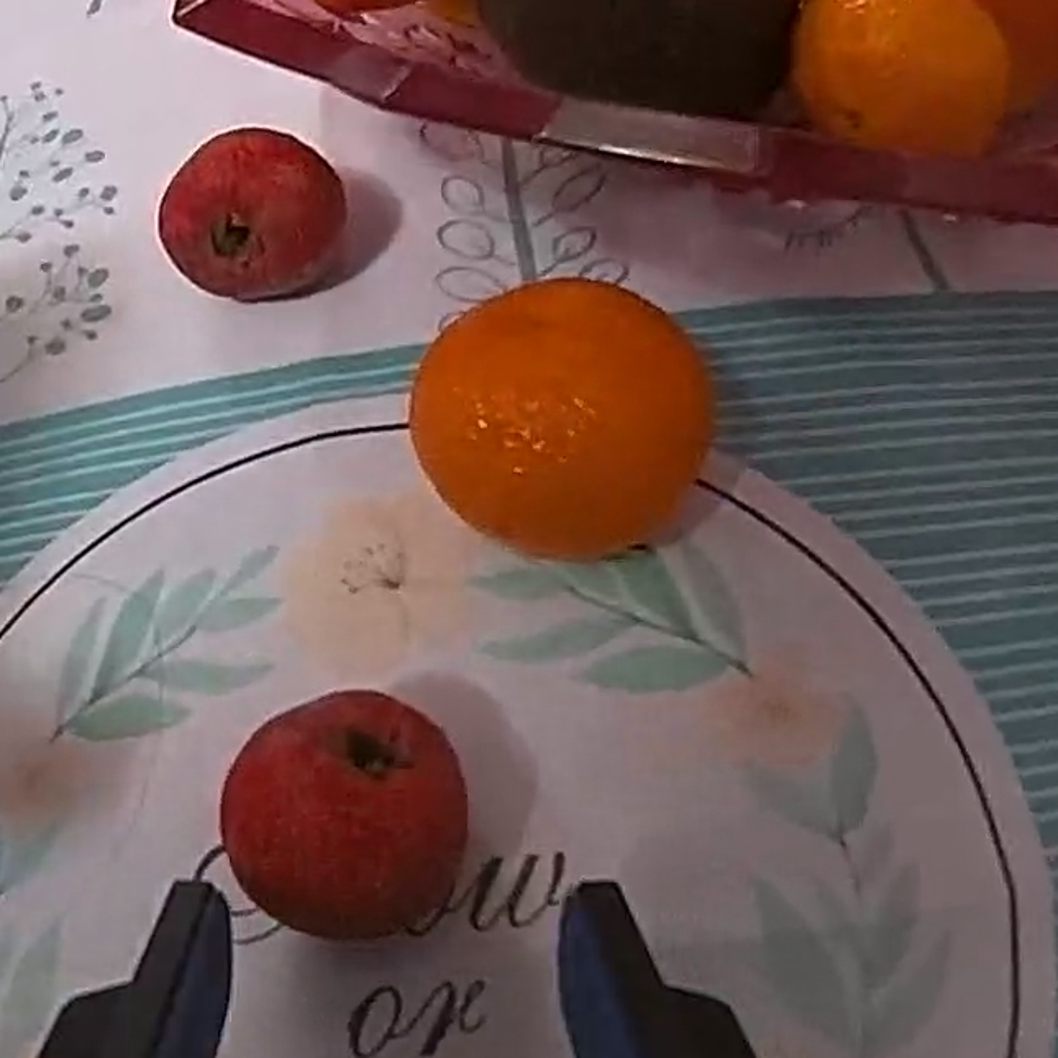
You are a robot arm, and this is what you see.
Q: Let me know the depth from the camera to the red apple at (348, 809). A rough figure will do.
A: 125 mm
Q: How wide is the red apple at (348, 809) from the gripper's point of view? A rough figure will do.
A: 33 mm
